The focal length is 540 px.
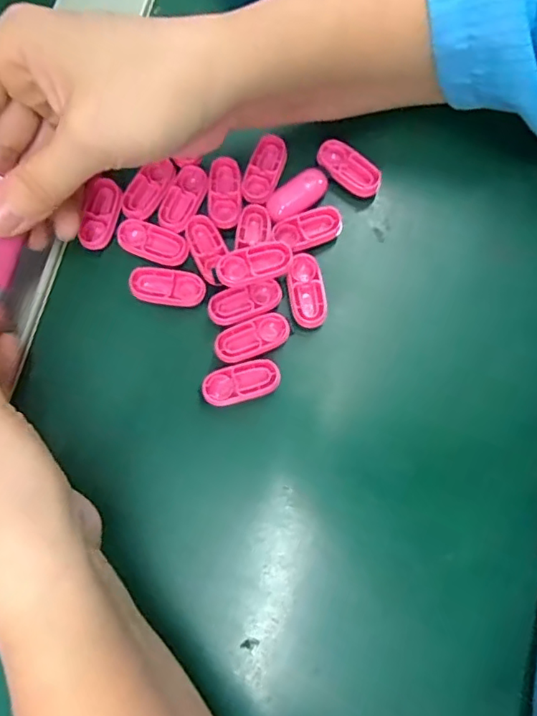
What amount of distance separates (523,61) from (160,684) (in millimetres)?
266

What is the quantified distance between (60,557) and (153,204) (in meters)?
0.161

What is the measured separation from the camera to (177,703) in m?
0.181

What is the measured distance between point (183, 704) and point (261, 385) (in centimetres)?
11.9

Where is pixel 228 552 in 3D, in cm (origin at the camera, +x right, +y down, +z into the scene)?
(-2.2, 10.6, 30.0)

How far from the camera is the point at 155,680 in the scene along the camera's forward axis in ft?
0.583

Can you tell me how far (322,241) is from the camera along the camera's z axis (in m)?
0.254

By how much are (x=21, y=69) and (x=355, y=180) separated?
0.487ft

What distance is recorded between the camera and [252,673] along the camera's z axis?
0.870 ft

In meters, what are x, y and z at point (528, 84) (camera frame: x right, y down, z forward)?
(0.108, -0.114, 0.225)

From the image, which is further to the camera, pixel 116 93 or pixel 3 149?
pixel 3 149

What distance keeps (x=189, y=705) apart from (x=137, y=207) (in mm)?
203

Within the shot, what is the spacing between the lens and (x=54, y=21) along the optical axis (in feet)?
0.614

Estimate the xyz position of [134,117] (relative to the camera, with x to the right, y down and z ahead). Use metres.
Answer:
(-0.047, -0.083, 0.185)

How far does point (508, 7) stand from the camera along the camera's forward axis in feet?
0.667

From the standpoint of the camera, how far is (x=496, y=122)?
26.2cm

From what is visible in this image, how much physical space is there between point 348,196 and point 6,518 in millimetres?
202

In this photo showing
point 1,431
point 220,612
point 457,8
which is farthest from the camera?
point 220,612

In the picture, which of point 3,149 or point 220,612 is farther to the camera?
point 220,612

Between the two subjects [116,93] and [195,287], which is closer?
[116,93]

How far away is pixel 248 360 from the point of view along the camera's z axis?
0.241 meters

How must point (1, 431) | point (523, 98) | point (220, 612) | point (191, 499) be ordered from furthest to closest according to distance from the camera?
point (191, 499)
point (220, 612)
point (523, 98)
point (1, 431)

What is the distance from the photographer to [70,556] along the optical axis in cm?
16.5
